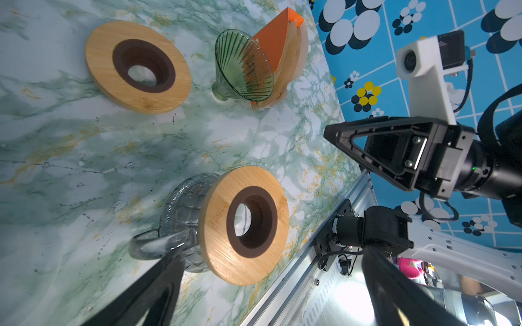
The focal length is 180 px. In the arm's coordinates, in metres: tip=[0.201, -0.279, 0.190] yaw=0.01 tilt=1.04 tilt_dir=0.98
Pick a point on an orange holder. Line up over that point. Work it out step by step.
Orange holder: at (270, 36)
Spot straight below the gripper: (208, 243)
Error right in the picture ≈ 0.087 m
Error up in the picture ≈ 0.281 m
Picture right, in the arm's axes = (cos(yaw), sin(yaw)) = (cos(0.01), sin(0.01)) = (1.000, 0.010)
Picture up, in the arm's axes = (-sin(yaw), cos(yaw)) = (-0.010, 1.000)
Move = error right × picture right + error up × picture up = 0.087 × (1.000, 0.010) + 0.281 × (-0.010, 1.000) = (0.084, 0.282) m
Target = tip + move = (0.201, -0.279) + (0.084, 0.282) = (0.285, 0.003) m
Length of the move = √(0.084² + 0.282²) = 0.294 m
Lined up before the move (within 0.02 m)? 0.294 ≥ 0.02, so no
